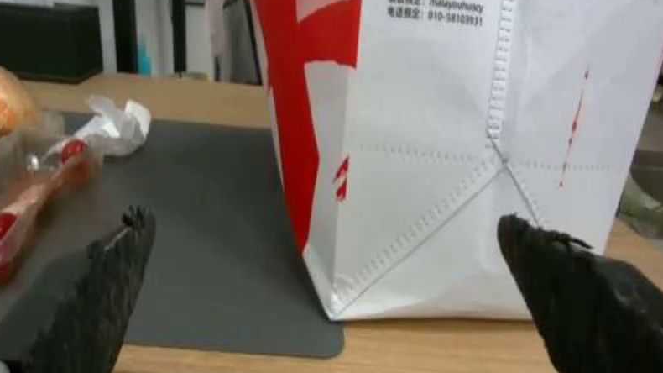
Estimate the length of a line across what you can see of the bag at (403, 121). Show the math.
Actual size ≈ 26.2 cm
Opposite edges: (271, 121), (644, 121)
Apparent size = 644 - 271 = 373 px
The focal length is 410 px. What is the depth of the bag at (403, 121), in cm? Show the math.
Distance = focal length × actual size / apparent size = 410 × 26.2 / 373 = 28.8 cm
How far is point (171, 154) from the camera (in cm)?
49.9
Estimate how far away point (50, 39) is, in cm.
70.2
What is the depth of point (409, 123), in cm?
26.5
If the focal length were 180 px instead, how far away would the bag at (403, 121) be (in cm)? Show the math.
Distance = focal length × actual size / apparent size = 180 × 26.2 / 373 = 12.6 cm
